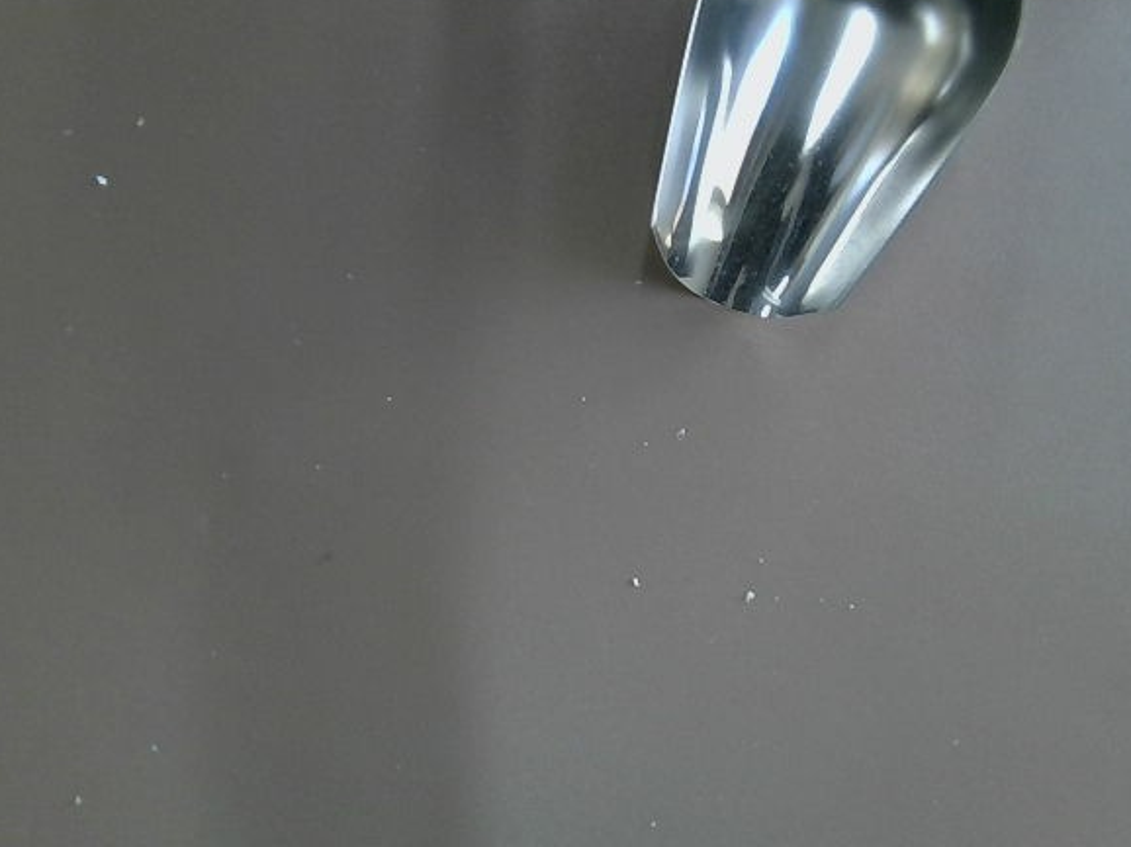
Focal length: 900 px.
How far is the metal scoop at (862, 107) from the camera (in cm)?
29.5
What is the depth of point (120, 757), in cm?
31.1
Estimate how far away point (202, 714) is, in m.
0.312
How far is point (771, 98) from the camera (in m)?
0.292
